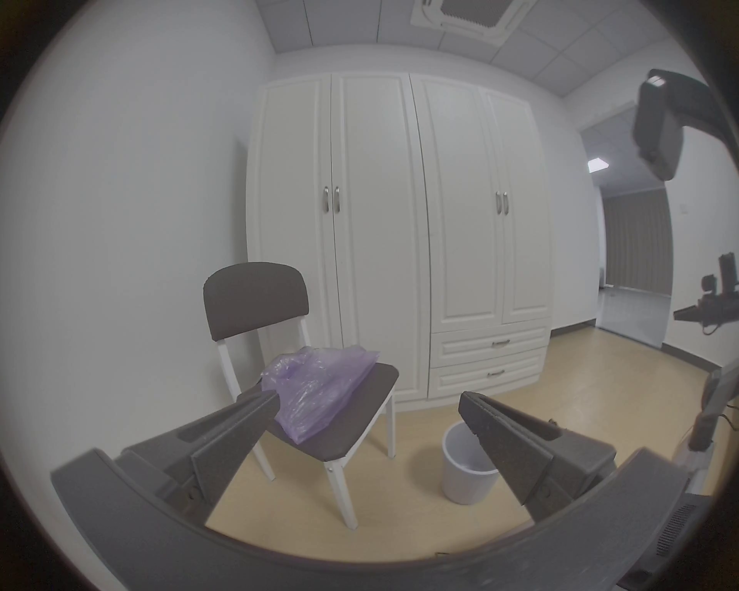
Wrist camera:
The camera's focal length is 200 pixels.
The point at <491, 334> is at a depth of 903 millimeters.
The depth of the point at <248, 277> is 550 millimeters.
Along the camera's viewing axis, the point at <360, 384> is 532 millimeters out.
